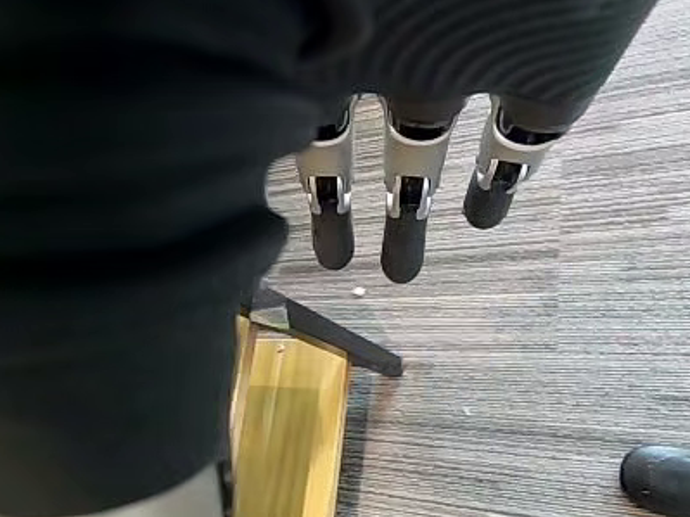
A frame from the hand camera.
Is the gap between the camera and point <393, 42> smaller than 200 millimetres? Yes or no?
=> yes
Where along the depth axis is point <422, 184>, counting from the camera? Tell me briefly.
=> 145 millimetres or so.
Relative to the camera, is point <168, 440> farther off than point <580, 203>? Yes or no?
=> no
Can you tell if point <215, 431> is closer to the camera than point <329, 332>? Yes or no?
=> yes
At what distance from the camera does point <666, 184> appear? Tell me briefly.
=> Close to 558 millimetres.
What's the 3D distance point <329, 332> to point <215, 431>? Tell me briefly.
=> Best guess: 444 millimetres.
